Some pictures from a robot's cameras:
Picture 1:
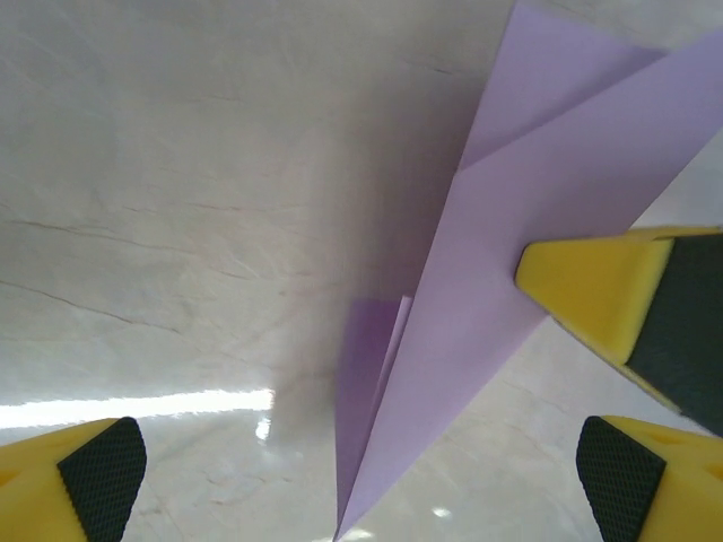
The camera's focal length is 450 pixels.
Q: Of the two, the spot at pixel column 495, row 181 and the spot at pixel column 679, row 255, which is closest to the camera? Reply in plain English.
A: It's the spot at pixel column 679, row 255.
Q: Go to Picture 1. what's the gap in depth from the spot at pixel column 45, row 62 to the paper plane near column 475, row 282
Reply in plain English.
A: Looks like 3.3 cm.
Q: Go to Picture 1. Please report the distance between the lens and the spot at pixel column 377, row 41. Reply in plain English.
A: 16.2 cm or so.
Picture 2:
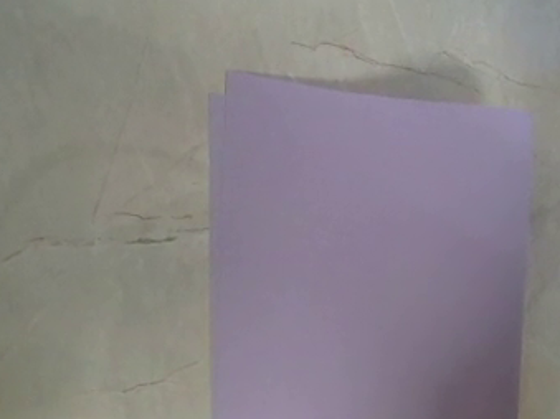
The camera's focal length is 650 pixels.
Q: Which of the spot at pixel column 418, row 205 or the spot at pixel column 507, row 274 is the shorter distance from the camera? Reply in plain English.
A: The spot at pixel column 418, row 205, I think.
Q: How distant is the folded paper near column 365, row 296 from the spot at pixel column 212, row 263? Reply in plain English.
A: That's roughly 4.8 cm.
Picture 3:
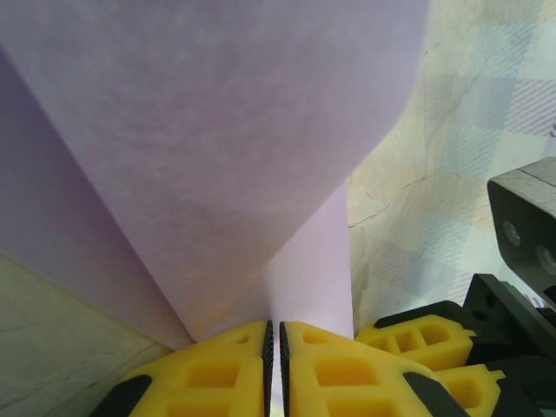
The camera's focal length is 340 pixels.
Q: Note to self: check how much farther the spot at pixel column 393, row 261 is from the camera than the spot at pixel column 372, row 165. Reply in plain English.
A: The spot at pixel column 393, row 261 is 4.4 cm farther back.
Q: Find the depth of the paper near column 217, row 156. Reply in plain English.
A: I'd say 6.6 cm.
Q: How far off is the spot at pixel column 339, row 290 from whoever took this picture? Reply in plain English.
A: Close to 11.8 cm.
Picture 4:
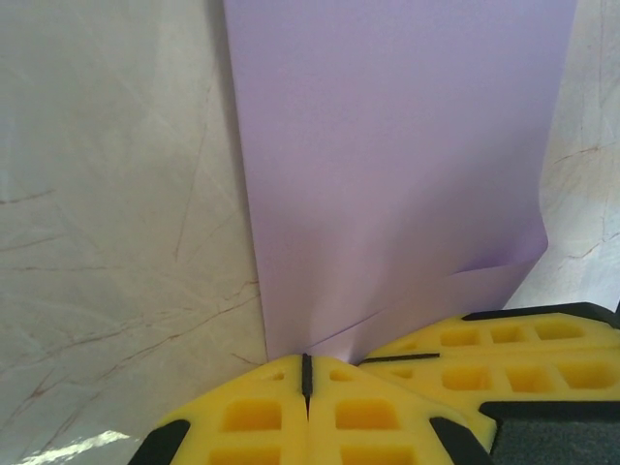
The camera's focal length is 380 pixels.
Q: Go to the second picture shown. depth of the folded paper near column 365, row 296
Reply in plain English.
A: It's roughly 16.0 cm from the lens.
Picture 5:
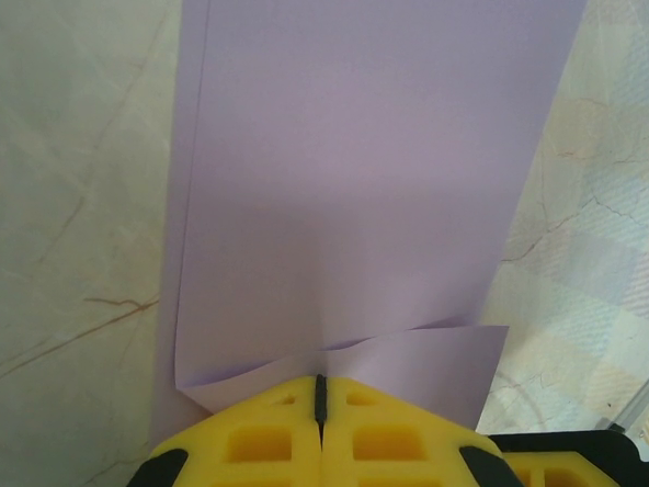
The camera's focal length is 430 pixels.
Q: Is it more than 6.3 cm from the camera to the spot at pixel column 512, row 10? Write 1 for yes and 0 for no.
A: 1
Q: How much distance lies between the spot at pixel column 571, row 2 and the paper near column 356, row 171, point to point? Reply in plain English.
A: I'd say 7.8 cm.
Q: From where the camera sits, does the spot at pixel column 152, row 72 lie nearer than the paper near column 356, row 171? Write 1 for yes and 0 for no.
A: 1
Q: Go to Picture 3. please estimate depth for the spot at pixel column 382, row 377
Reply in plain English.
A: Maybe 6.2 cm.
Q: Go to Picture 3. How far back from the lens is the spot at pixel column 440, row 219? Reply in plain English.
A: 20.2 cm, roughly.
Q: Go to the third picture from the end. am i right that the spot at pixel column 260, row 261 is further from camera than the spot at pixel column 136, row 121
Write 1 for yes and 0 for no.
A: 1
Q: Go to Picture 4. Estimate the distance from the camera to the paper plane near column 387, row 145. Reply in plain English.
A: Approximately 8.2 cm.
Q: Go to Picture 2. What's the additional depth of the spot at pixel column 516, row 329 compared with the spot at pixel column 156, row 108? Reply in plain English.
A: My estimate is 8.9 cm.
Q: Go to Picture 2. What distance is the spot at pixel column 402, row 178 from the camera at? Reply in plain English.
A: Around 16.9 cm.
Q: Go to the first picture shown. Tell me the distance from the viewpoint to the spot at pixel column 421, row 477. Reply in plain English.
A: That's 23.2 cm.
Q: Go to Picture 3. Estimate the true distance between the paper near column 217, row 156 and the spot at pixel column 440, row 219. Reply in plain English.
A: Best guess: 17.6 cm.
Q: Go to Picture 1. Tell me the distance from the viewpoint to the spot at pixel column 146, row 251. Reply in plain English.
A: Estimated at 13.6 cm.
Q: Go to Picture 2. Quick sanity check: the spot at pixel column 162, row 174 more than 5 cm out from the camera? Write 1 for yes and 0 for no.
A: 1
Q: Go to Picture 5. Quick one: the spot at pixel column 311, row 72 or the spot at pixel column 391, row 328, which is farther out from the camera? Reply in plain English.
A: The spot at pixel column 391, row 328 is farther.
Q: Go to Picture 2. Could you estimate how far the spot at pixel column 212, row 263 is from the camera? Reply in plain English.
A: That's 12.9 cm.
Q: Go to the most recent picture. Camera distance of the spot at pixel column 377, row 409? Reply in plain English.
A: I'd estimate 7.5 cm.
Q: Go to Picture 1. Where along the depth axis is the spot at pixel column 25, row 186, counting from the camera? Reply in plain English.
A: Approximately 11.6 cm.
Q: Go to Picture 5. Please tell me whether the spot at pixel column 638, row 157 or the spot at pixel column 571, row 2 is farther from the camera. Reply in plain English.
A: the spot at pixel column 638, row 157
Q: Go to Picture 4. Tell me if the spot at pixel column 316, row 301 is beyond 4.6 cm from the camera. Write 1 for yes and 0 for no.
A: 1
